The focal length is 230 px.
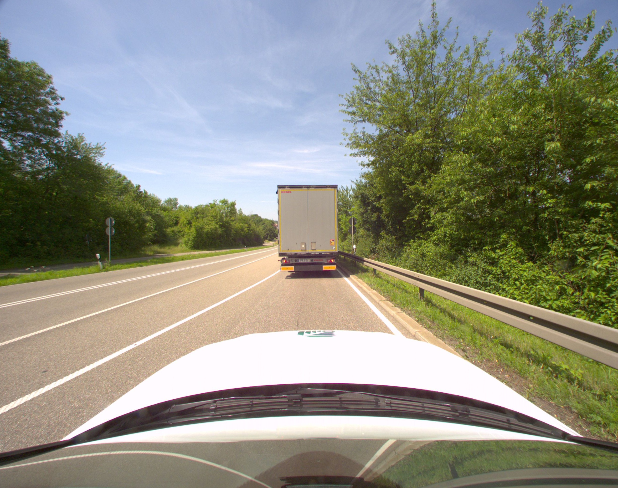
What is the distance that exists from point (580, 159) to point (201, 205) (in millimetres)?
81347

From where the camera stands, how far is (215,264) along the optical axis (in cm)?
1732

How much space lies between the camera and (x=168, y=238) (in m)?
50.8

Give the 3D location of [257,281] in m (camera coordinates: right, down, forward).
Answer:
(-2.25, 1.54, 9.38)

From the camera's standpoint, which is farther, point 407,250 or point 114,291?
point 407,250

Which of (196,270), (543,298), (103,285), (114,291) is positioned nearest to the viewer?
(543,298)

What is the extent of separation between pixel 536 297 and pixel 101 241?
33.1 metres

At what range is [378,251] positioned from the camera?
16797 mm

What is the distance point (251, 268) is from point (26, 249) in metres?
17.2

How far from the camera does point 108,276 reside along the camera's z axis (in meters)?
11.4

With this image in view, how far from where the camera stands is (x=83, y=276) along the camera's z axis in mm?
11731

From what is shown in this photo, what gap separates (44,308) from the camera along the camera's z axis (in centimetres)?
556

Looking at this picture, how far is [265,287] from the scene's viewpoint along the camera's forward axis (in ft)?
26.5

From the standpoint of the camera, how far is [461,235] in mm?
7777

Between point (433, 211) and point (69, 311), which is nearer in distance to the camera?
point (69, 311)

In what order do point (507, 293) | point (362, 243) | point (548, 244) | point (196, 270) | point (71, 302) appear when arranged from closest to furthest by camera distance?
point (548, 244) → point (507, 293) → point (71, 302) → point (196, 270) → point (362, 243)

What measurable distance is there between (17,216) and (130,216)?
11.5 m

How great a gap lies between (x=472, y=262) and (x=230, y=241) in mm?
62911

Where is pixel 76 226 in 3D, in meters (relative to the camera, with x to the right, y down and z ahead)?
(-22.52, -1.56, 21.94)

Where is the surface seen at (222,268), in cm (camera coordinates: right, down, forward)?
(-543, 156, 1386)

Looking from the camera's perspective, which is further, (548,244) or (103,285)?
(103,285)

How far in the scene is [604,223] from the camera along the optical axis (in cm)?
429

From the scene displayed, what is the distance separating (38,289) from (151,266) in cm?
804
